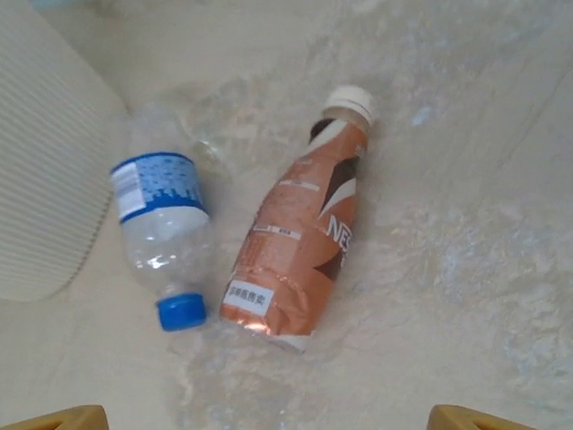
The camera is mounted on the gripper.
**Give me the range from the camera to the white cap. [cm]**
27.2cm

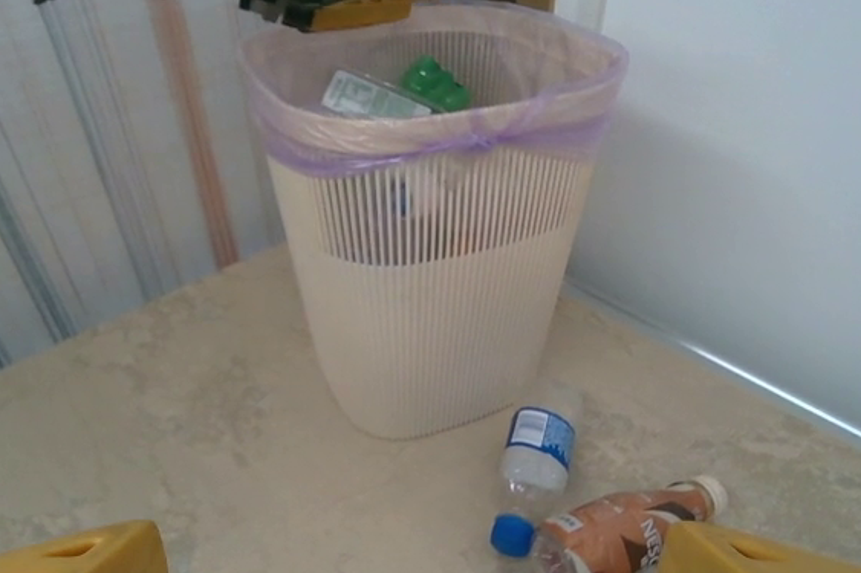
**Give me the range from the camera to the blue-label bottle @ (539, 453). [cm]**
46.8cm

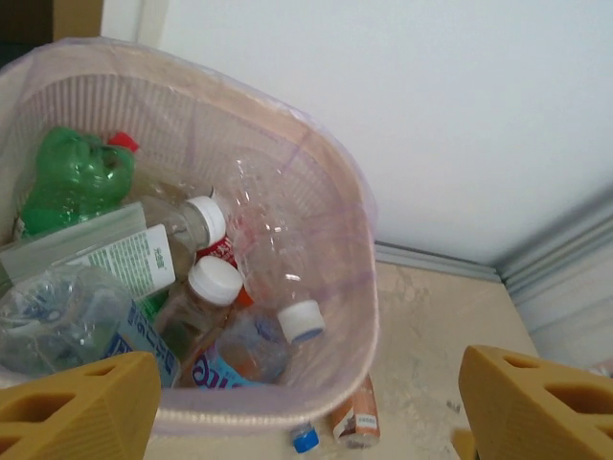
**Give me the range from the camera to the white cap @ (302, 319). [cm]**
26.5cm

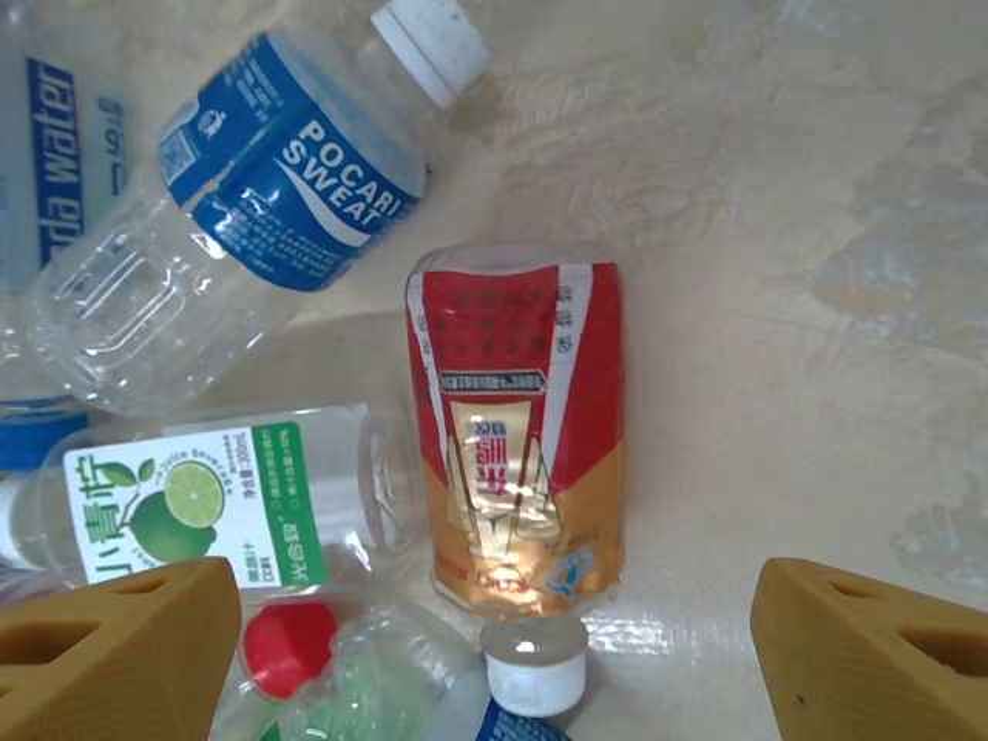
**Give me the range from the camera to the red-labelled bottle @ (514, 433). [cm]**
14.9cm

